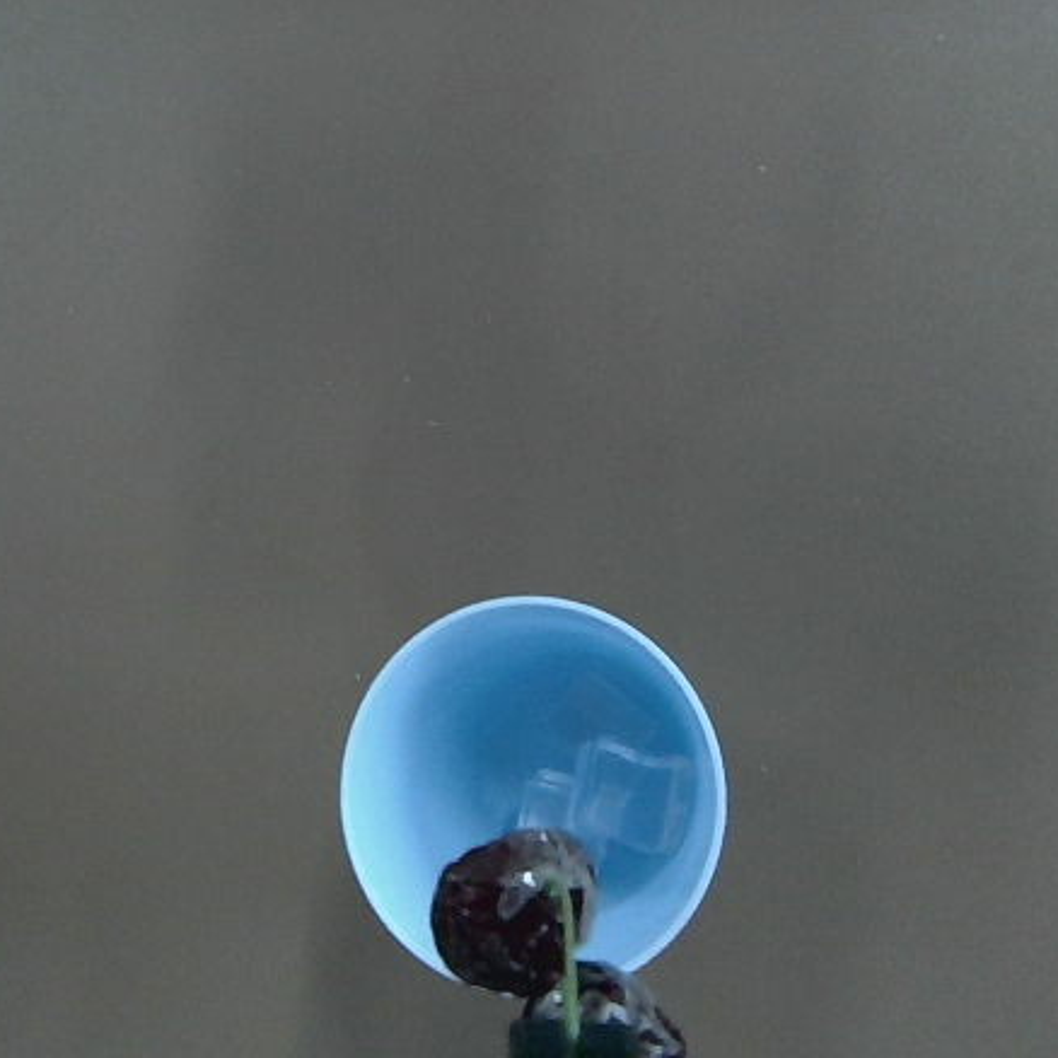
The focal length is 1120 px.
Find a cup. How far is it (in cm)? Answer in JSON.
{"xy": [527, 713], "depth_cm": 29.2}
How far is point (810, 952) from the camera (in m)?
0.278
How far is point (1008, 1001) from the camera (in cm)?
26.6
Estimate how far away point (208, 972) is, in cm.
31.2
